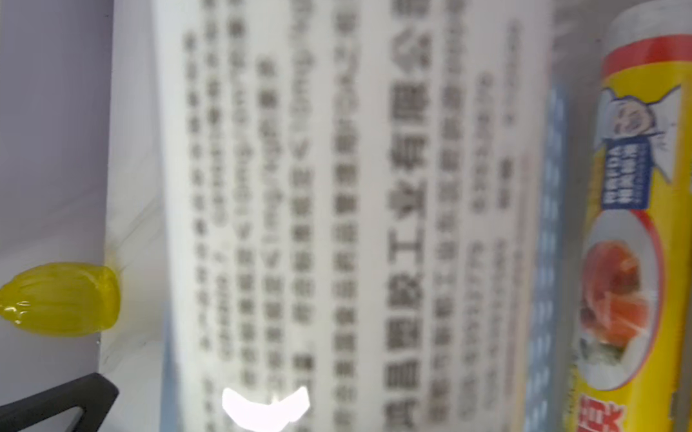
Query: I'm trying to figure out if the spot at pixel (405, 264) or the spot at pixel (585, 326) is closer to the camera. Which?
Result: the spot at pixel (405, 264)
Query: I'm trying to figure out if the spot at pixel (591, 204) or the spot at pixel (88, 322) is closer to the camera. Which?
Result: the spot at pixel (591, 204)
Query: I'm trying to figure out if the spot at pixel (235, 267) or the spot at pixel (674, 34) is closer to the camera. Which?
Result: the spot at pixel (235, 267)
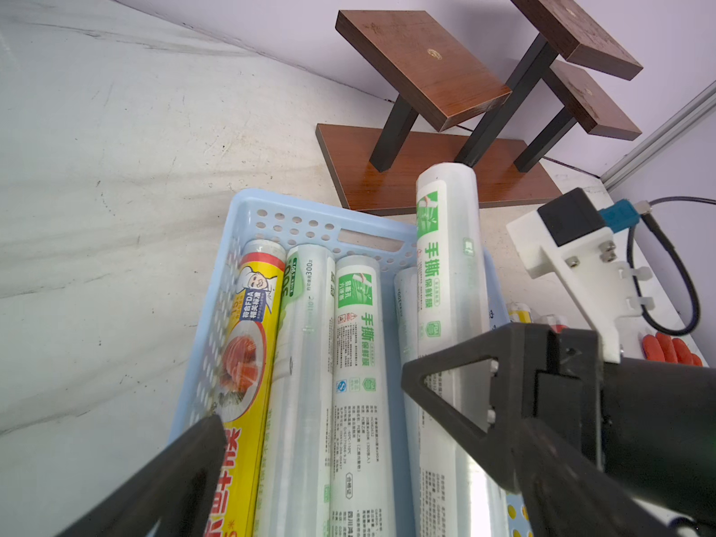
Query: I'm trying to figure out if the spot at pixel (657, 501) or the spot at pixel (393, 422) is closer to the camera. Which?
Result: the spot at pixel (657, 501)
Query: I'm trying to figure out if the spot at pixel (490, 119) or the spot at pixel (24, 243) is closer to the camera. Which?
Result: the spot at pixel (24, 243)
Query: I'm trying to figure out if the spot at pixel (184, 452) or the spot at pixel (424, 483) is closer to the camera. Which?
Result: the spot at pixel (184, 452)
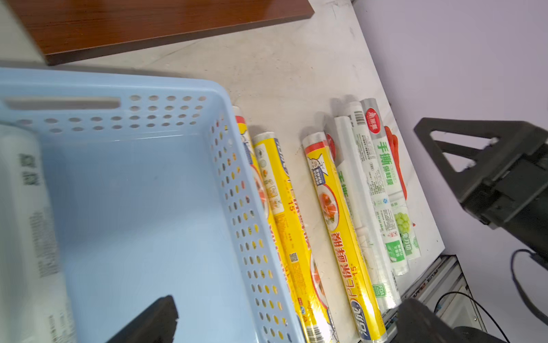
Query: I'm trying to figure out if the spot at pixel (102, 179) or the spot at pixel (414, 268) is closer to the camera. Which?
Result: the spot at pixel (102, 179)
Query: I'm trying to figure out if the spot at pixel (365, 14) or the spot at pixel (112, 180) is closer to the camera. Which?
Result: the spot at pixel (112, 180)
Query: I'm trying to figure out if the spot at pixel (98, 80) or the spot at pixel (195, 60) is closer to the camera. Which?
Result: the spot at pixel (98, 80)
